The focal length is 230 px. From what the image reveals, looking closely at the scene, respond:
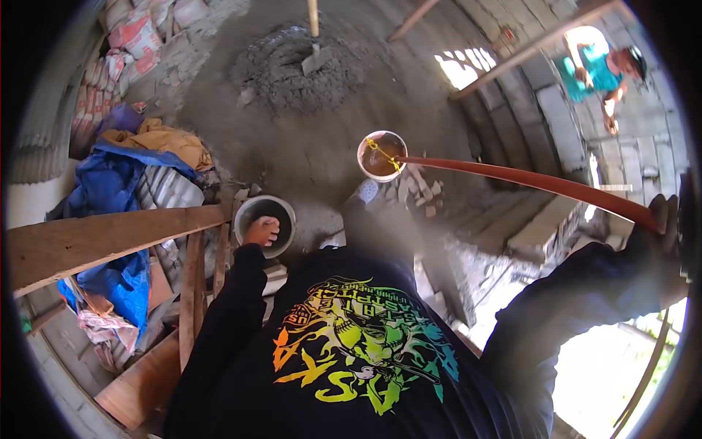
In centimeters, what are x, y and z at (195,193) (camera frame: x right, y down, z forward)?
(-80.5, -15.8, 94.9)

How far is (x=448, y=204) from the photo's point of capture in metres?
1.470

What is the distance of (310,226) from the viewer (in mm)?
1373

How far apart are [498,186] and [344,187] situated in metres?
1.139

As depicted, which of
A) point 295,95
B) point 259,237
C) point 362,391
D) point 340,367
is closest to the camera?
point 362,391

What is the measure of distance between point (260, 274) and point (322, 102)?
1.160 metres

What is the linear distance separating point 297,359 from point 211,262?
1.310 meters

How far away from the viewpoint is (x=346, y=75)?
3.991 feet

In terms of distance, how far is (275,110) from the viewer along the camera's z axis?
1.263 metres

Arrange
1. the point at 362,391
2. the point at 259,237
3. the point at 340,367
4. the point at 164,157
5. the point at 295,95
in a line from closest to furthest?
the point at 362,391, the point at 340,367, the point at 259,237, the point at 164,157, the point at 295,95

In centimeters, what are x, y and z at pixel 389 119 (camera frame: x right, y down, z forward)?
(24.4, -69.5, 136.9)

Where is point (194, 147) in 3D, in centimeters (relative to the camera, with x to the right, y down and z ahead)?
(-94.7, -46.6, 105.0)

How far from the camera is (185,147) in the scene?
3.239 ft

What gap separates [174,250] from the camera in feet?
2.880

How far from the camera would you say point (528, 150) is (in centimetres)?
102.2

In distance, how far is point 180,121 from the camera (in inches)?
46.35

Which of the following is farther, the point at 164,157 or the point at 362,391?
the point at 164,157

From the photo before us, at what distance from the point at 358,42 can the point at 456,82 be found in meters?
0.829

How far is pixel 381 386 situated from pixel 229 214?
127.4 centimetres

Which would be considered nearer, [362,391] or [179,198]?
[362,391]

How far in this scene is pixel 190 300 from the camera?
75.2cm

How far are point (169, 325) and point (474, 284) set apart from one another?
2433 mm
